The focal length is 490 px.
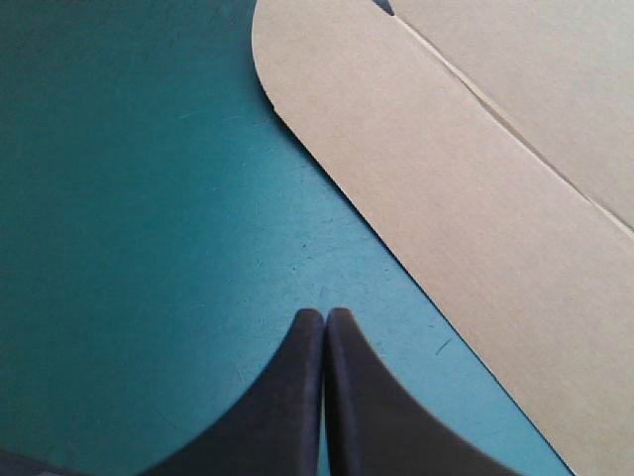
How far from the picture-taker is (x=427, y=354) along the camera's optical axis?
9.92 inches

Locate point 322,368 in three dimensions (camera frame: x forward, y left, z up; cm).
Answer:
(9.7, -0.1, -3.0)

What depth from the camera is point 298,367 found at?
9.0 cm

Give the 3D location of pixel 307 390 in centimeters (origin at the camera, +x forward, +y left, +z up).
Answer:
(8.3, 0.1, -2.9)

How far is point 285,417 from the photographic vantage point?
0.242 ft

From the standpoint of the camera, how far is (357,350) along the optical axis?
96 mm

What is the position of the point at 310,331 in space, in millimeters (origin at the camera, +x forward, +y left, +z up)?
(103, 1, -25)

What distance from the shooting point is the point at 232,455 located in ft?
0.207

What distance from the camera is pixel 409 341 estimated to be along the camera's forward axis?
0.255 m

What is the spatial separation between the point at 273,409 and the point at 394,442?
0.77 inches

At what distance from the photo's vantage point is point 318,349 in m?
0.098

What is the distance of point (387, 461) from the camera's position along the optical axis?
6.2 centimetres

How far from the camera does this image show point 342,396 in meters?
0.082
